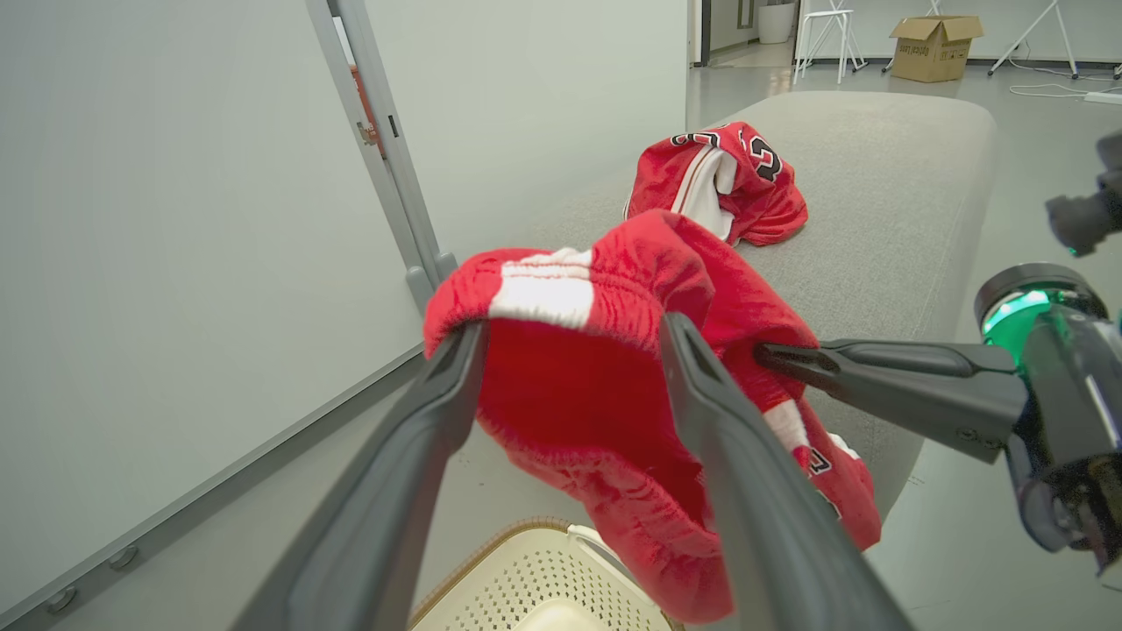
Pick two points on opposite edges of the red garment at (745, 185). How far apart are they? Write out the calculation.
Physical size ≈ 18.7 cm
Endpoints: (640, 159), (804, 200)
Size in pixels = √((804 - 640)² + (200 - 159)²) = 169 px
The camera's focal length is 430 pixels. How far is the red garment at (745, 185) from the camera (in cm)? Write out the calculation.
Distance = focal length · physical size / size in pixels = 430 · 18.7 / 169 = 47.6 cm
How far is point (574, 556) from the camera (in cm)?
45.8
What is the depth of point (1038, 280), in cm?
16.1
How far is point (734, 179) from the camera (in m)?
0.425
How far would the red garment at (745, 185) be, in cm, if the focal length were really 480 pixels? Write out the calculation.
Distance = focal length · physical size / size in pixels = 480 · 18.7 / 169 = 53.1 cm
